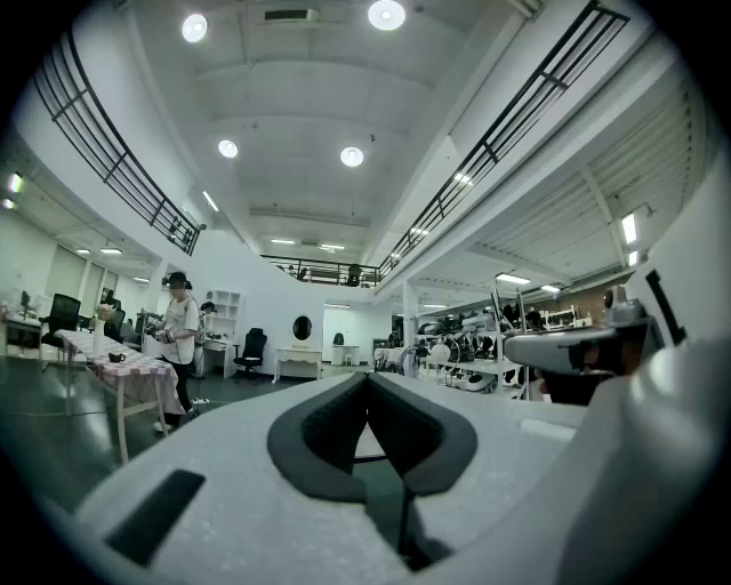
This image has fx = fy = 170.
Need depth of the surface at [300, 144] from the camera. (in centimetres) Approximately 384.9 cm
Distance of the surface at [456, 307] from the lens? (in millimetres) Approximately 2388 mm
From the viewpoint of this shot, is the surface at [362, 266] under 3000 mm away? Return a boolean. False
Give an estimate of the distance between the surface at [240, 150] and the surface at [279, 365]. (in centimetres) Approximately 600.5 cm
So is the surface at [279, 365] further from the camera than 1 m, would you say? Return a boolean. True
